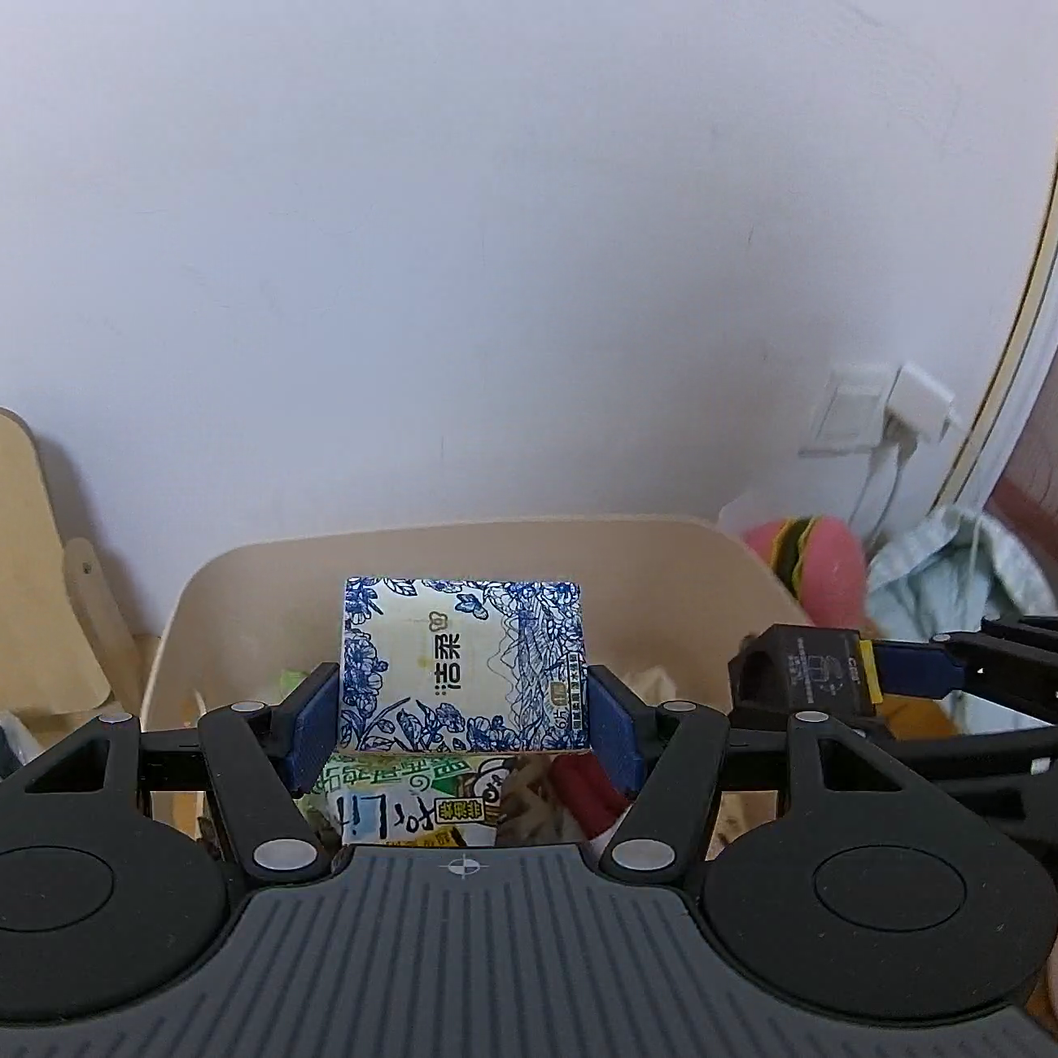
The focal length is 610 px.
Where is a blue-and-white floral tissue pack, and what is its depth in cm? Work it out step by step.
Pixel: (447, 666)
Endpoints: (341, 663), (585, 670)
Size in the image = √((585 - 341)² + (670 - 663)²) = 244 px
Actual size ≈ 5.6 cm
Distance = focal length · actual size / size in the image = 610 · 5.6 / 244 = 14.0 cm
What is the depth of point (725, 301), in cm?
34.2
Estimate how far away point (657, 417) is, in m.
0.382
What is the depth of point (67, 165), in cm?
18.7
